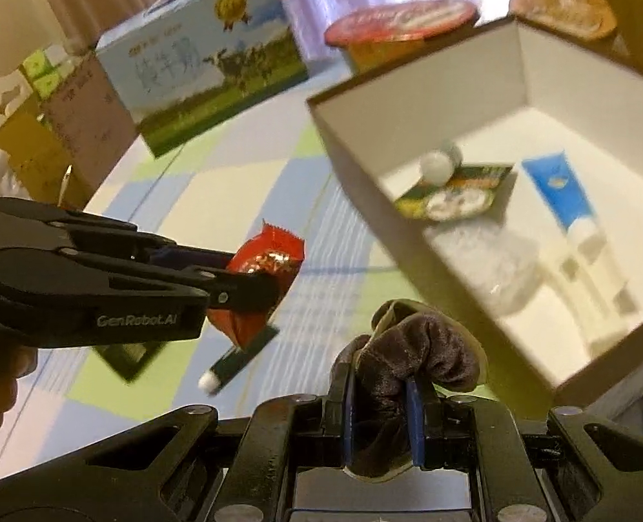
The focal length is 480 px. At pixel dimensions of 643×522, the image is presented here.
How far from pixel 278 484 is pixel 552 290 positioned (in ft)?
1.070

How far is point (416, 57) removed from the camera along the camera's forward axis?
43.9 centimetres

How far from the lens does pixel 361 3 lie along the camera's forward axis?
1.393m

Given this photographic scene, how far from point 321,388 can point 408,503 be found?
115 mm

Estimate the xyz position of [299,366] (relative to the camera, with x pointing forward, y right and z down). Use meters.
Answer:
(0.380, -0.018, 0.084)

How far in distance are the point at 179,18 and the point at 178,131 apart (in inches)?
7.04

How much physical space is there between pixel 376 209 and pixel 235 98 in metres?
0.438

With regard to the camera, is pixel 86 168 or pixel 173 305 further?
pixel 86 168

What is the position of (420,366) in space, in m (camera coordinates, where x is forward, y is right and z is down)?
(0.111, 0.023, 0.025)

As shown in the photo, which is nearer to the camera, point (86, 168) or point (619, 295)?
point (619, 295)

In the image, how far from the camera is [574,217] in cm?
35.0

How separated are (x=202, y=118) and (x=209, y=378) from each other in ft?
1.497

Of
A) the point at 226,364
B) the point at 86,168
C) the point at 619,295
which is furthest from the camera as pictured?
the point at 86,168

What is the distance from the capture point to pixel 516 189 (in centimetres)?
42.2

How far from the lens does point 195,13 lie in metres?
0.597

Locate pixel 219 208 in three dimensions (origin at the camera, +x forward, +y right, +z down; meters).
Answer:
(0.570, -0.123, -0.063)

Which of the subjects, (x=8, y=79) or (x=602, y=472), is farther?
(x=8, y=79)

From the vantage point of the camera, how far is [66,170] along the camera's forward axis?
48.07 inches

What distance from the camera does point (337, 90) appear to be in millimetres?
435

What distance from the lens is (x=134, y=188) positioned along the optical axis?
686 millimetres

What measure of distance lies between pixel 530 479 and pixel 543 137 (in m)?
0.471

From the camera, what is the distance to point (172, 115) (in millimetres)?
684

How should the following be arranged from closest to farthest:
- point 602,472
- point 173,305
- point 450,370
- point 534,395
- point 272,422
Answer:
1. point 602,472
2. point 272,422
3. point 450,370
4. point 173,305
5. point 534,395
